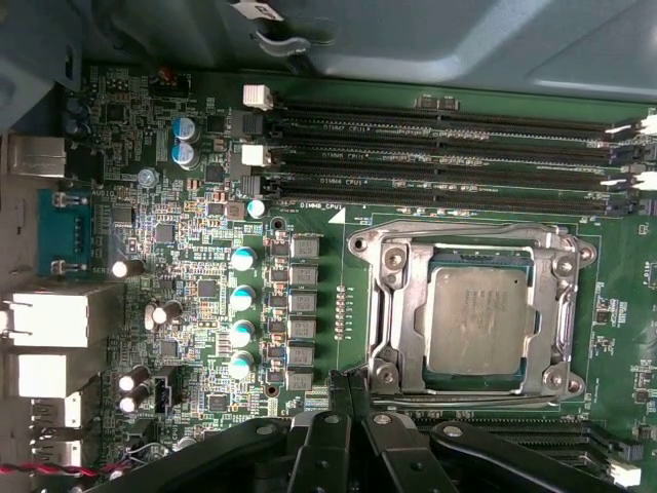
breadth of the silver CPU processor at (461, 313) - 83 millimetres
